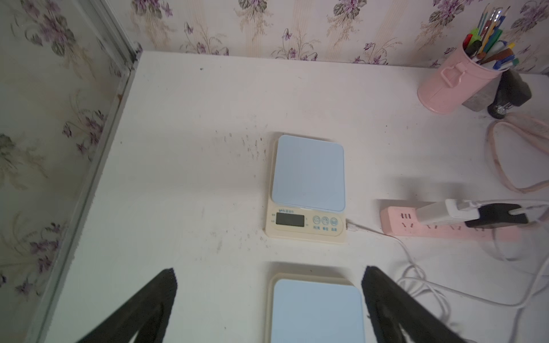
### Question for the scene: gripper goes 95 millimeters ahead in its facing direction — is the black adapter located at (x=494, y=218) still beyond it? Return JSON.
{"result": true}

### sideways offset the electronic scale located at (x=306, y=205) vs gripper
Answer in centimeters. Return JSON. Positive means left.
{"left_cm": -5.8}

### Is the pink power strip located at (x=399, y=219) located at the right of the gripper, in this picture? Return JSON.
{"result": true}

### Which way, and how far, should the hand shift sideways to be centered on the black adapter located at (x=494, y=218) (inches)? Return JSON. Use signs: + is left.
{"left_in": -13.1}

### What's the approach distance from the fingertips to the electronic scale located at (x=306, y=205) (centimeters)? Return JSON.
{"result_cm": 19.7}

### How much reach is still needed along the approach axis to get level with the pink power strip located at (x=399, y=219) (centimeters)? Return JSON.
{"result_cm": 19.1}

